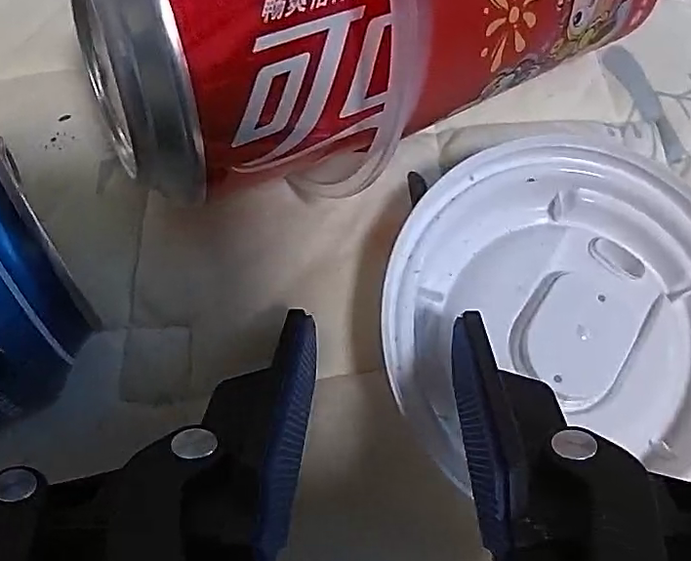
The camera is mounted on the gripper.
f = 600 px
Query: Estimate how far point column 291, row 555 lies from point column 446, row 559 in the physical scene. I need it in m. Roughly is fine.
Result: 0.03 metres
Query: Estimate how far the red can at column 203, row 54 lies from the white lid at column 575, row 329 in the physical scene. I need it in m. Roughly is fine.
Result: 0.10 metres
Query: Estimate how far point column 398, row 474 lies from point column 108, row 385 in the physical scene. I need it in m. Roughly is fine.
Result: 0.06 metres
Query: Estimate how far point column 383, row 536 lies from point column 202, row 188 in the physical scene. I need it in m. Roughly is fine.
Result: 0.08 metres
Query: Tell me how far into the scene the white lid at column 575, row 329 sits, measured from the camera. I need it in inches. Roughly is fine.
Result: 5 inches
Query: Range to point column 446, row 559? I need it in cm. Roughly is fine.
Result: 12 centimetres
